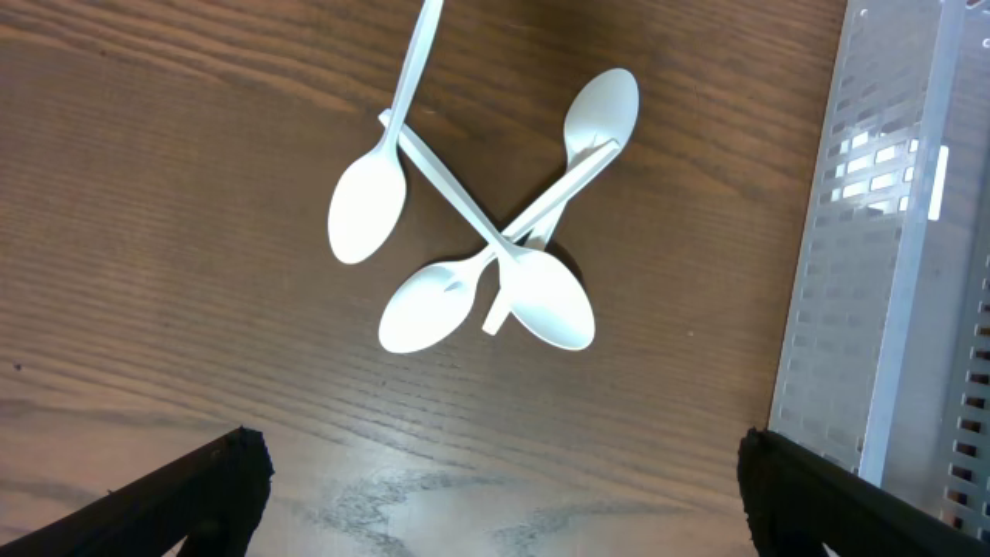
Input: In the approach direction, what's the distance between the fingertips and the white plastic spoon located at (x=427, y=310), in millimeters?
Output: 166 mm
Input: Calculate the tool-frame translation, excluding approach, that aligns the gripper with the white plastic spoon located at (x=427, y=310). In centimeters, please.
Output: 3.7 cm left and 6.3 cm down
